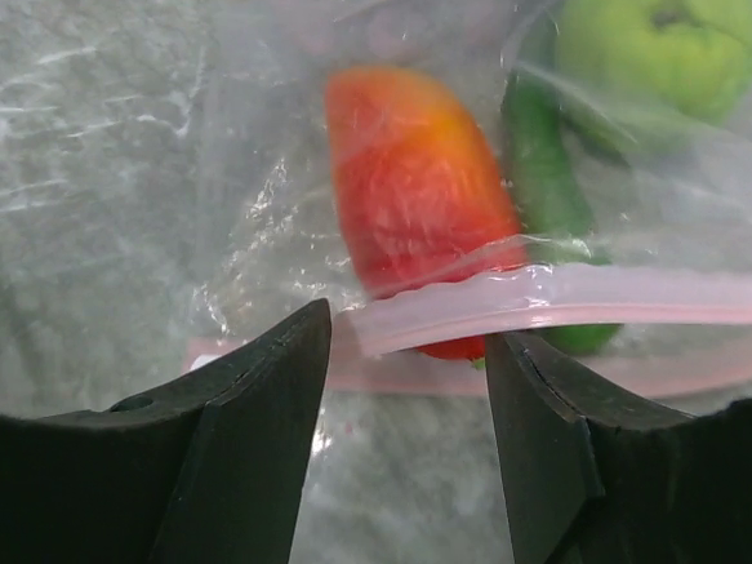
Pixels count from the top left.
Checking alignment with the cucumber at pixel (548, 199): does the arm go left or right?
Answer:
right
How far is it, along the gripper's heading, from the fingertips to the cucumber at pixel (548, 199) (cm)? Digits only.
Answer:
5.8
